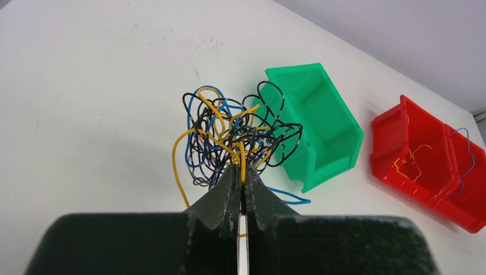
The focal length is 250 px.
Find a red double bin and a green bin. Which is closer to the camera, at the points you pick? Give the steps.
Red double bin: at (420, 161), depth ≈ 49.9 cm
Green bin: at (336, 151), depth ≈ 42.5 cm
Depths: 42.5 < 49.9
Closer: green bin
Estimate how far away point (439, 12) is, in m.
0.580
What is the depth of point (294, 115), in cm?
34.2
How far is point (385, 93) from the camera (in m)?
0.626
